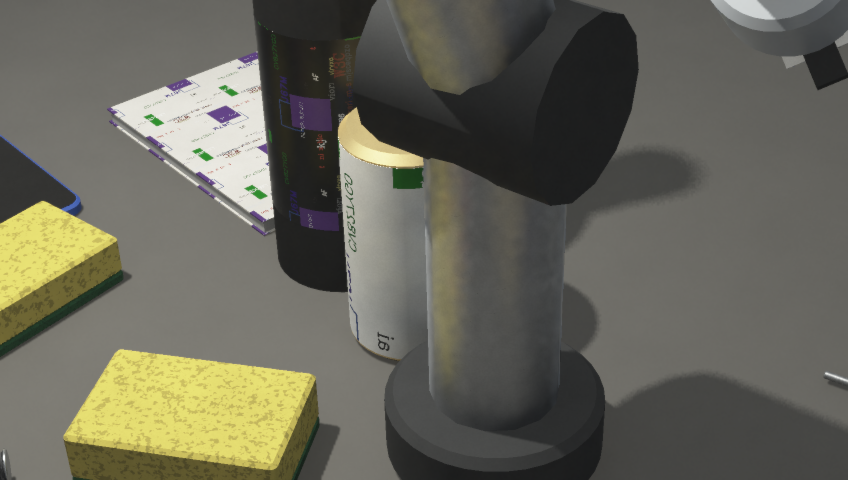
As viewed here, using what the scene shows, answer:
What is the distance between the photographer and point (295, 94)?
0.702 m

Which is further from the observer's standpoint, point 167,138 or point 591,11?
point 167,138

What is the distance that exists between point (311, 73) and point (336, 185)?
0.064 meters

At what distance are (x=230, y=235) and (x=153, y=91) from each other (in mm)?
167

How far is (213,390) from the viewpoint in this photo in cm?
65.4

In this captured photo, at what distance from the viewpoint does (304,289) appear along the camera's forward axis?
0.769 meters

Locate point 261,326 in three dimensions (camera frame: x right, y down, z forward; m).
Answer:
(-0.085, 0.045, 0.744)

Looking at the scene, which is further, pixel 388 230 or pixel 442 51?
pixel 388 230

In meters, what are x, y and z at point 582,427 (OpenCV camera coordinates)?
(0.069, 0.082, 0.624)

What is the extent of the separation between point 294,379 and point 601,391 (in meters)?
0.141

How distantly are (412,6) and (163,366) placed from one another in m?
0.254

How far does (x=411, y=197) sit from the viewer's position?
65.6cm

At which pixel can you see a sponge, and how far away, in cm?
[192,421], 63.7 cm

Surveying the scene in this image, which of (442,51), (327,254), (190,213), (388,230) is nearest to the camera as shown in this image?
(442,51)

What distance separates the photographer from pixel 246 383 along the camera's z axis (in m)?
0.658

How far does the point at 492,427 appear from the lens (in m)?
0.622

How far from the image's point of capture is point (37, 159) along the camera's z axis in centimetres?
88.6

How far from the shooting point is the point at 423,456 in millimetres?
619
